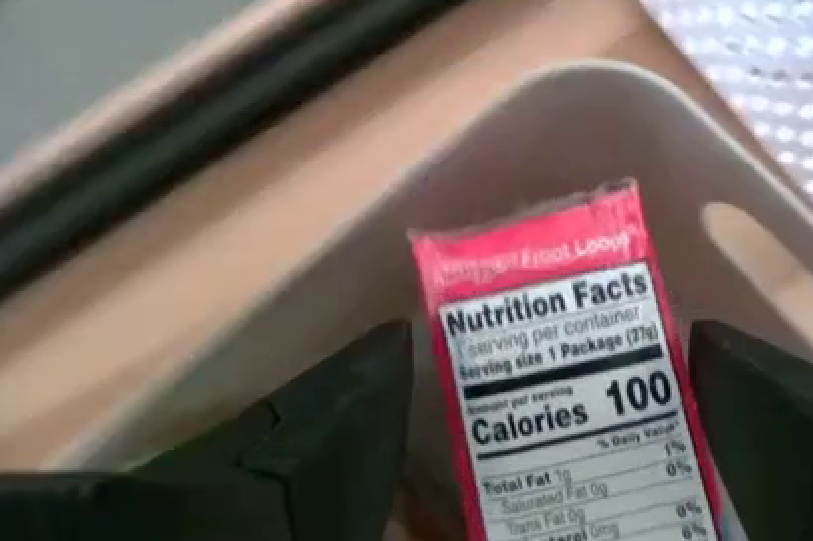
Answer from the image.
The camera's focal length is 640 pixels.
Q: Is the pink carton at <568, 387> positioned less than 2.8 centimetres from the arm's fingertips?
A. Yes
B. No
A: A
